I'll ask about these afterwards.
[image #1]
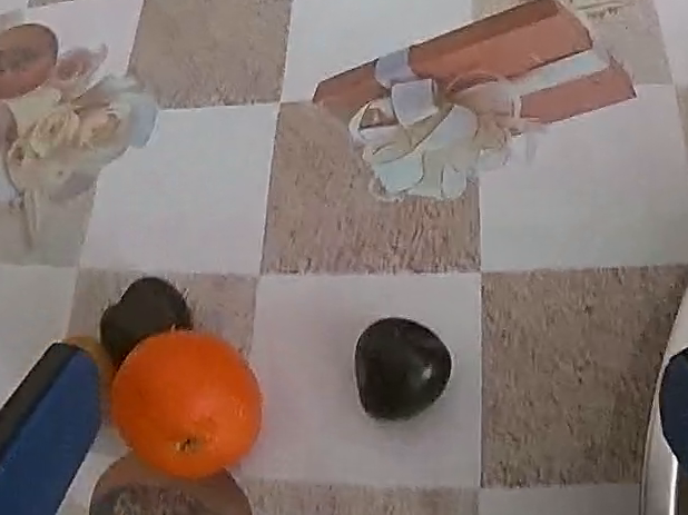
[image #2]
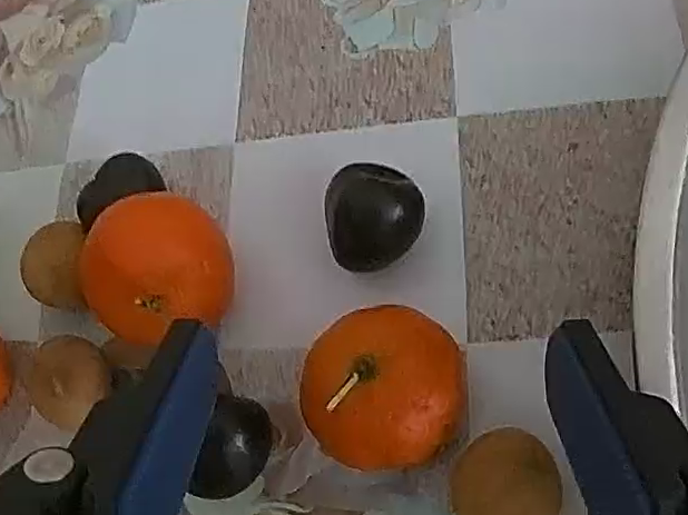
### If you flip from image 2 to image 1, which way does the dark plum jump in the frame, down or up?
down

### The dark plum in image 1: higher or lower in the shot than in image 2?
lower

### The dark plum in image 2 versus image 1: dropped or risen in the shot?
risen

